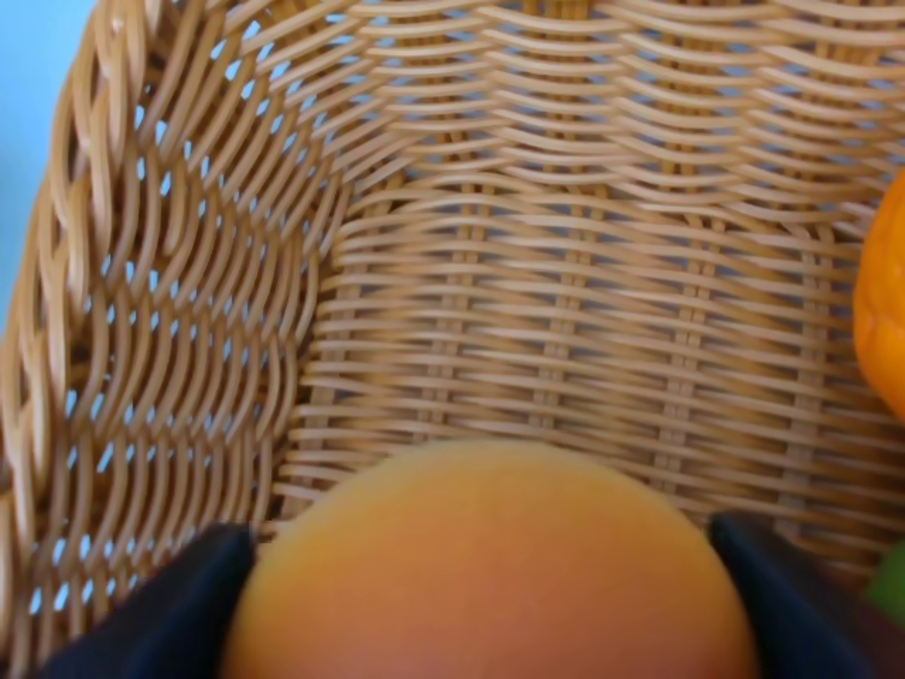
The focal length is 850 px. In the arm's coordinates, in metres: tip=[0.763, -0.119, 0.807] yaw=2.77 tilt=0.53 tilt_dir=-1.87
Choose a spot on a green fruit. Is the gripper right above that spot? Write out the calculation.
Green fruit: at (881, 593)
Going straight down, the gripper lands at: (486, 565)
Error right in the picture ~ 0.079 m
Error up in the picture ~ -0.013 m
Picture right, in the arm's axes = (cos(yaw), sin(yaw)) = (cos(2.77), sin(2.77)) = (-0.932, 0.363)
Picture up, in the arm's axes = (-sin(yaw), cos(yaw)) = (-0.363, -0.932)
Move = error right * picture right + error up * picture up = 0.079 * (-0.932, 0.363) + (-0.013) * (-0.363, -0.932) = (-0.069, 0.041) m
Target = tip + move = (0.763, -0.119) + (-0.069, 0.041) = (0.694, -0.078) m
Length of the move = sqrt((-0.069)**2 + 0.041**2) = 0.080 m
Lined up (within 0.02 m)? 0.080 >= 0.02, so no
